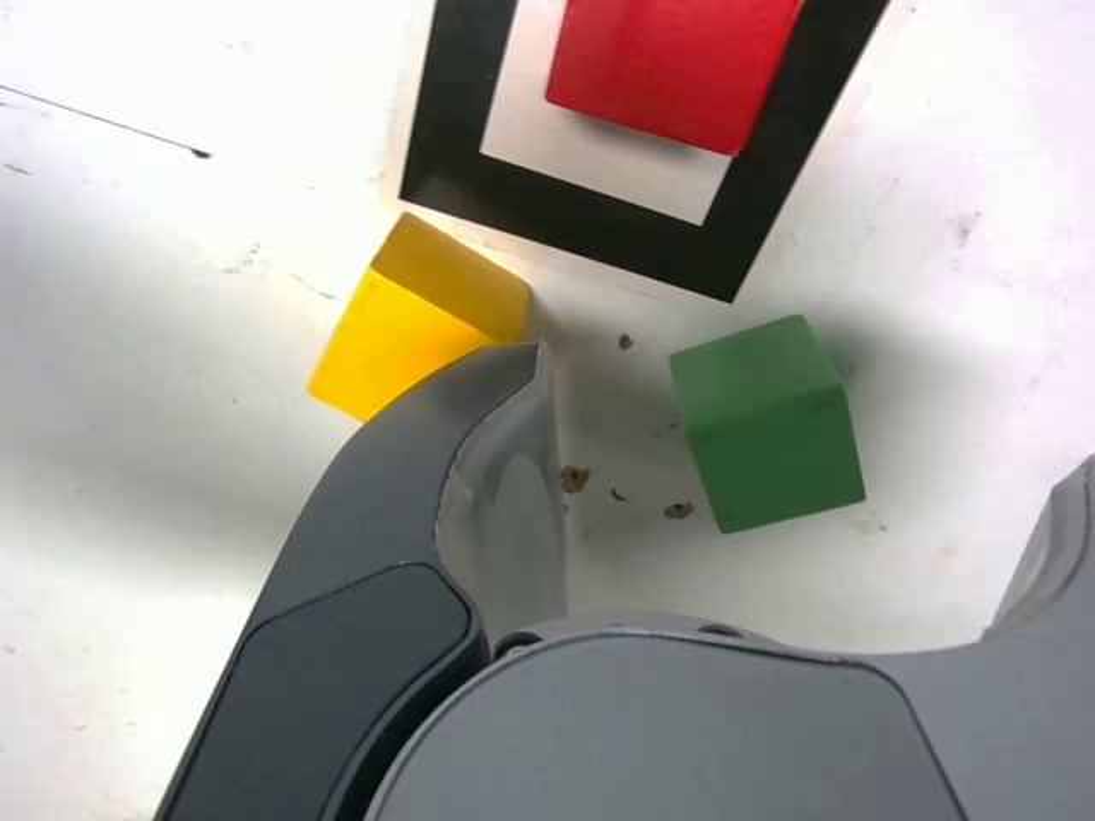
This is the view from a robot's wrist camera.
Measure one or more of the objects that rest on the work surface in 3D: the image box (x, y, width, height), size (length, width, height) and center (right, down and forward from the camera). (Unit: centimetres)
yellow cube: [308, 214, 222, 207], [4.1, 3.9, 3.9], [-3.2, -2.2, 17.8] cm
green cube: [671, 316, 195, 216], [3.9, 3.8, 4.2], [5.9, 0.2, 18.7] cm

